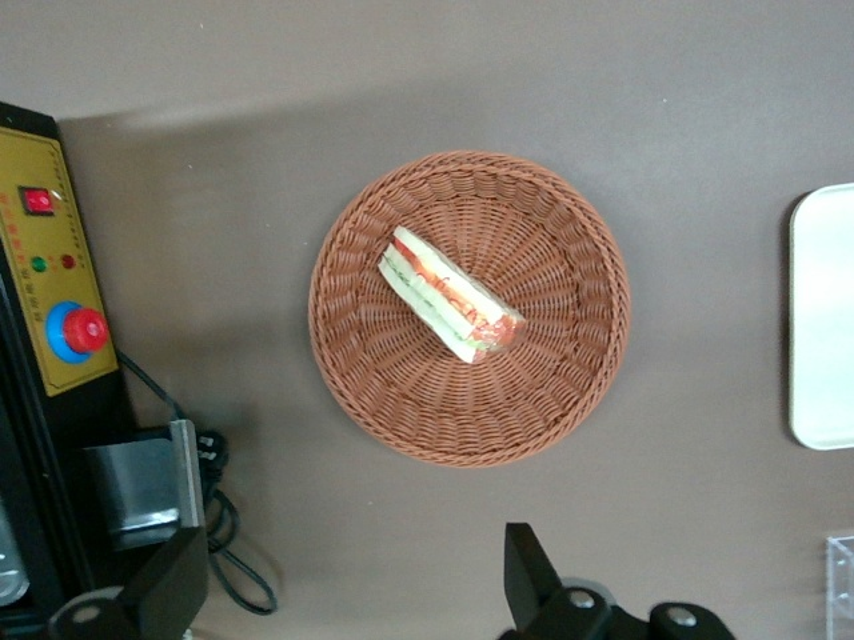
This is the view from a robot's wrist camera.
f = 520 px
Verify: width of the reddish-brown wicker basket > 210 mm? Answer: yes
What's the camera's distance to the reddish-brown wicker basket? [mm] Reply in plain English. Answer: Relative to the camera, the reddish-brown wicker basket sits at a depth of 494 mm.
